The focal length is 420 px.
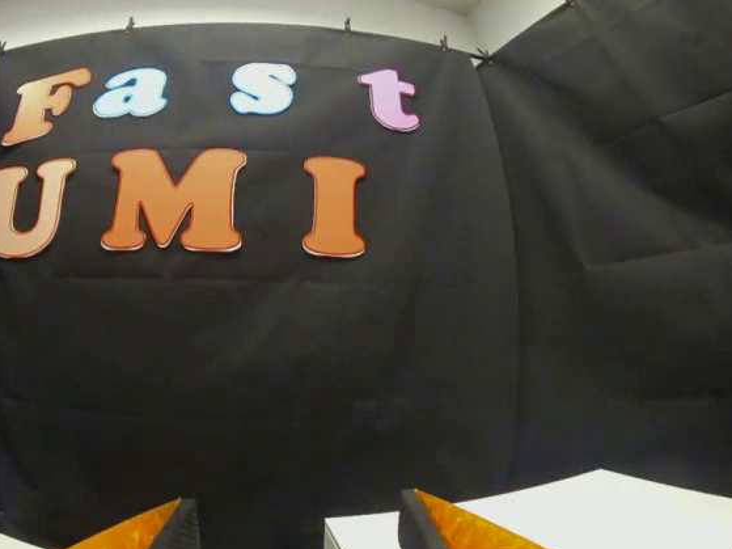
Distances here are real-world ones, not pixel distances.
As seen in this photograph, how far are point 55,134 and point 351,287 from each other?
1079 mm

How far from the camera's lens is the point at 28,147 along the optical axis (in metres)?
0.958

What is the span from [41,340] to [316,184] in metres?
0.937

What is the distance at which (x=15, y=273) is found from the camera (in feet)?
2.983

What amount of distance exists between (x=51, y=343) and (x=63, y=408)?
8.50 inches

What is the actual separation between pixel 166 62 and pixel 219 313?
0.974 metres

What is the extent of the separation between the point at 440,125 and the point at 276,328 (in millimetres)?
900

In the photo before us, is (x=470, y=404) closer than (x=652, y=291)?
No

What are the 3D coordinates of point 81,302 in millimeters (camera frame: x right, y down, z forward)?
(-761, 66, 953)

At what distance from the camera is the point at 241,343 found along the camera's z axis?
3.375 feet

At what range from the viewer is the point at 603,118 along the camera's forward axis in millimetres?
903

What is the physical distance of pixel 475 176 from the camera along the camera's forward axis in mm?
1265

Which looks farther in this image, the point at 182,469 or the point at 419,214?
the point at 419,214

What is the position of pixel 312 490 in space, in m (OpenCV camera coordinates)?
(-0.129, 0.670, 1.000)

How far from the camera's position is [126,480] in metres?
0.903

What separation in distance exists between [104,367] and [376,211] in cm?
89.8

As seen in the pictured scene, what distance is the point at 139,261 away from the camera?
39.51 inches

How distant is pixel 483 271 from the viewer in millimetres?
1206

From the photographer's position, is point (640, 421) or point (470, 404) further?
point (470, 404)

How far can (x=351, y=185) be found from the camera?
1171 mm

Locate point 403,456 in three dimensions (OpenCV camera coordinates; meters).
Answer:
(0.121, 0.571, 1.069)
